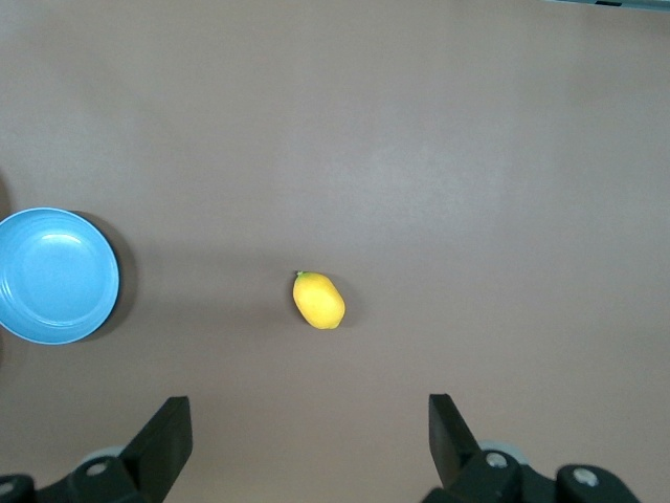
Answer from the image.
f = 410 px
the yellow lemon offset from the gripper tips along pointing direction (centimeters) = 38
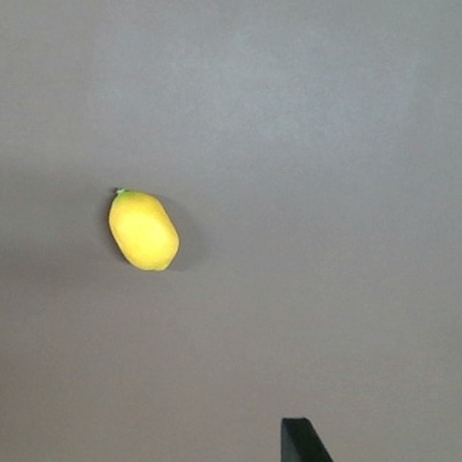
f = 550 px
the yellow lemon offset from the gripper tips along pointing direction (centimeters) = 37
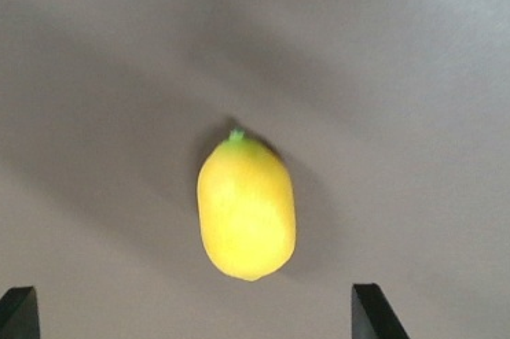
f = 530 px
the lemon offset from the gripper tips along pointing direction (centimeters) = 14
